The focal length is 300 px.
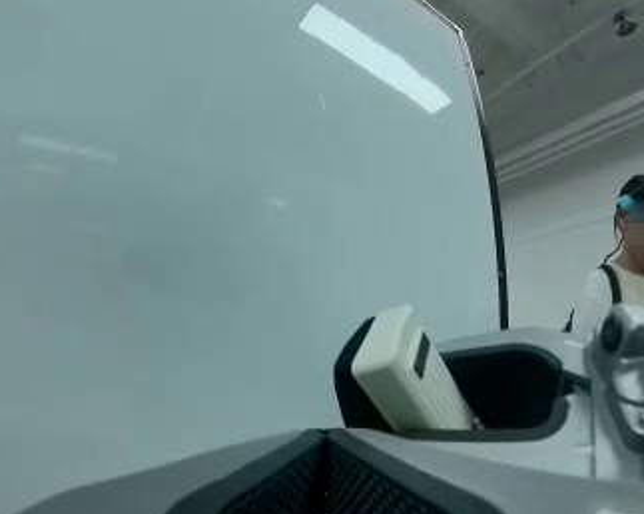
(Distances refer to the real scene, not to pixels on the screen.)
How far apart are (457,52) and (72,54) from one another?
1.910 ft

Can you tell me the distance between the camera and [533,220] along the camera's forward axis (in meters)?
2.887

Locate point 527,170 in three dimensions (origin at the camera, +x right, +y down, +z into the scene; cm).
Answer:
(229.6, -98.9, 296.5)

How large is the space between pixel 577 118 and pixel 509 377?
3499 mm

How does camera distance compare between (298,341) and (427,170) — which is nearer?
(298,341)

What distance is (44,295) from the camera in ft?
0.445

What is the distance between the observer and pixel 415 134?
337mm

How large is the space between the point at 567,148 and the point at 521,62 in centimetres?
99.4

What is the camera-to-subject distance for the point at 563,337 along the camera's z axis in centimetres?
14.8

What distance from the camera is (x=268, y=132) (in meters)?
0.235

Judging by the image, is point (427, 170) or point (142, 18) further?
point (427, 170)

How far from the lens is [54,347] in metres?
0.131

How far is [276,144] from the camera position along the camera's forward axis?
0.773 ft

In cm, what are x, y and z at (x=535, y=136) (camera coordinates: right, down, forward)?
(223.7, -128.5, 269.8)

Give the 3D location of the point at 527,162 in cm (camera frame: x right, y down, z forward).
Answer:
(221.5, -104.1, 285.0)

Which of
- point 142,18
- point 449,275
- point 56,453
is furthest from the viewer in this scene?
point 449,275

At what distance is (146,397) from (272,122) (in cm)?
22.3

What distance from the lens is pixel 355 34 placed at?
1.095ft

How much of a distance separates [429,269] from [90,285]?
0.285m

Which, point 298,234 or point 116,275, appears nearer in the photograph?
point 116,275

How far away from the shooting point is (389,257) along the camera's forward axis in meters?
0.271

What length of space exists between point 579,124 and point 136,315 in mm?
3456

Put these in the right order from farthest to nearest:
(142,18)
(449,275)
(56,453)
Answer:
(449,275) → (142,18) → (56,453)
